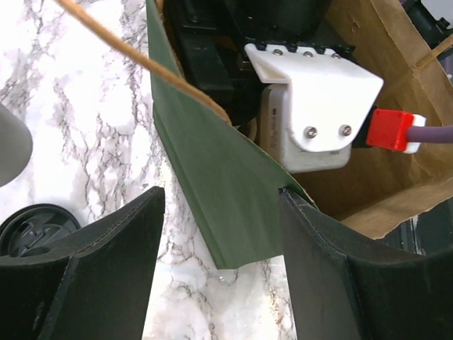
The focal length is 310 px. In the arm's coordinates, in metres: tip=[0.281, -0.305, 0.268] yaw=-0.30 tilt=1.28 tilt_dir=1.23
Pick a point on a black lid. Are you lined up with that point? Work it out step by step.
Black lid: pixel (40, 224)
Going straight down, the gripper lands at: (201, 250)
Offset right in the image ≈ -0.188 m
Offset up in the image ≈ 0.025 m
Image right, in the arm's axes = (cos(yaw), sin(yaw)) = (cos(-0.30), sin(-0.30)) = (0.955, -0.296)
Image up, in the arm's axes = (-sin(yaw), cos(yaw)) = (0.296, 0.955)
Move = offset right * image right + offset up * image up = -0.188 * (0.955, -0.296) + 0.025 * (0.296, 0.955) = (-0.172, 0.080) m
Target = tip + move = (0.281, -0.305) + (-0.172, 0.080) = (0.109, -0.225) m
Length of the move = sqrt((-0.172)^2 + 0.080^2) = 0.190 m
Lined up (within 0.02 m)? 0.190 >= 0.02, so no
